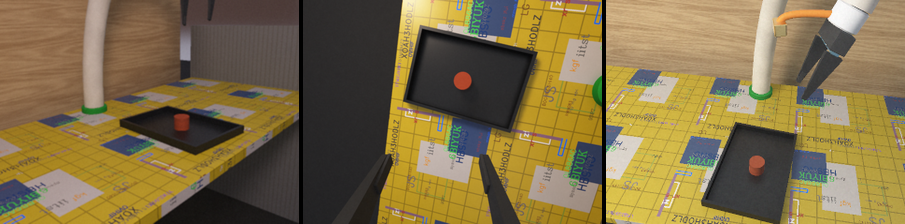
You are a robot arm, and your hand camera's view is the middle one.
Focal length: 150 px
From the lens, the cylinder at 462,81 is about 36.7 cm away.
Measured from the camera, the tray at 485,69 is 39.1 cm away.
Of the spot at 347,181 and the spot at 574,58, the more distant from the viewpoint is the spot at 347,181.
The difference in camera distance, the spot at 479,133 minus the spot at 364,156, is -75.7 cm.
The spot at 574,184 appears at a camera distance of 39.4 cm.
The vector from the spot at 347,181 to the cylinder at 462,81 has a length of 138.4 cm.
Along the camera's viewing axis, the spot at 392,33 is 103.3 cm out.
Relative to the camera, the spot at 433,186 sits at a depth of 45.2 cm.
